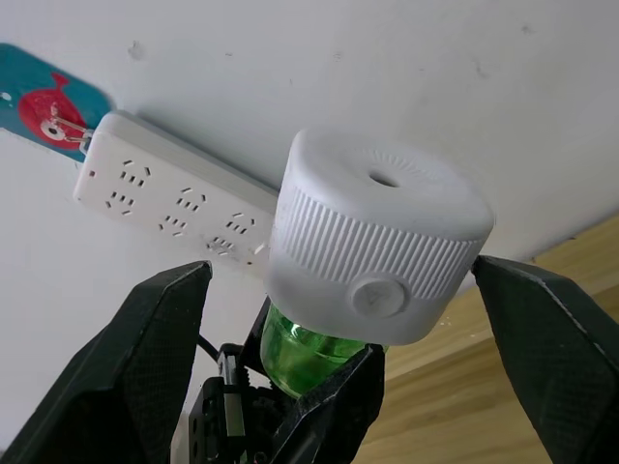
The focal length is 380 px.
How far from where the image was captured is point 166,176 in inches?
10.43

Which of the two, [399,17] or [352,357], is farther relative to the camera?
[399,17]

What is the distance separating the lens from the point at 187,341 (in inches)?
3.29

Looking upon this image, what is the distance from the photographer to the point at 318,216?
8.2 centimetres

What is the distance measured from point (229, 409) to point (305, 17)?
0.205 meters

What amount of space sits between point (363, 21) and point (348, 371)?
0.192m

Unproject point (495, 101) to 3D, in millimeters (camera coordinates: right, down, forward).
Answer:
(120, -82, 239)

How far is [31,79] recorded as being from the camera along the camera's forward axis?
0.826 feet

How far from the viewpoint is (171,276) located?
0.087m

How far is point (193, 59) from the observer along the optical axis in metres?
0.237

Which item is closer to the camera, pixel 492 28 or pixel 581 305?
pixel 581 305

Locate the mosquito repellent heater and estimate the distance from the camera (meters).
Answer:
[376, 249], 0.081 meters

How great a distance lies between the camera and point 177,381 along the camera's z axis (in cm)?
7.8

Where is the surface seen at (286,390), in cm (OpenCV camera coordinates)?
(-0.8, 5.6, 13.2)

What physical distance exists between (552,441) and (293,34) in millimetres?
222

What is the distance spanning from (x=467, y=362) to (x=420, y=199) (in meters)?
0.332

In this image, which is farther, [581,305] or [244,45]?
[244,45]

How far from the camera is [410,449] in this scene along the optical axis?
1.216ft
